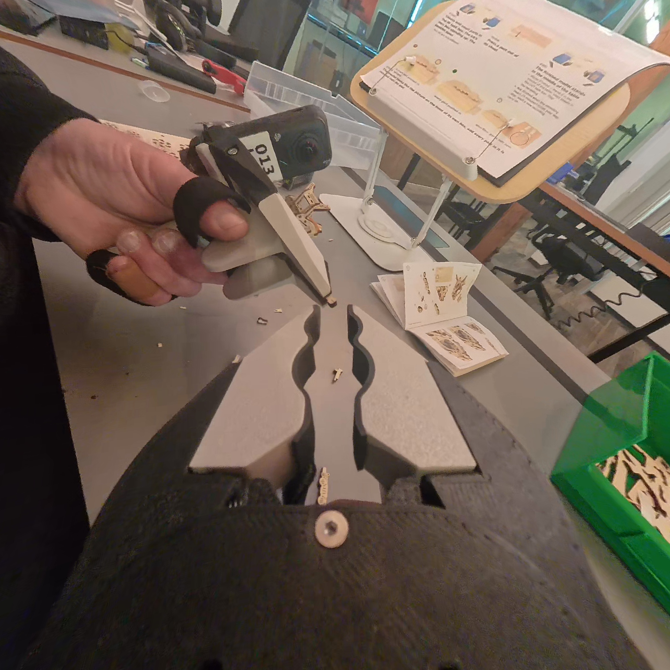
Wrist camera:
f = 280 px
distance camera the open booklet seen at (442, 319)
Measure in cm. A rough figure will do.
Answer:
~43 cm
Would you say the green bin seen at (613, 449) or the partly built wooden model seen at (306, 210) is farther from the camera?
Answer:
the partly built wooden model
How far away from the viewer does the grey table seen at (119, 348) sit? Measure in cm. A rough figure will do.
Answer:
~21 cm
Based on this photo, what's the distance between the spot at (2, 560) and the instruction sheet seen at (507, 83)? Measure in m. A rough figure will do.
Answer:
~0.66 m
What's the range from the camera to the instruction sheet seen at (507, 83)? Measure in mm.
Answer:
~394 mm
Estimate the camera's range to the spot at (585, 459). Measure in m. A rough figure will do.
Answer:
~0.28 m
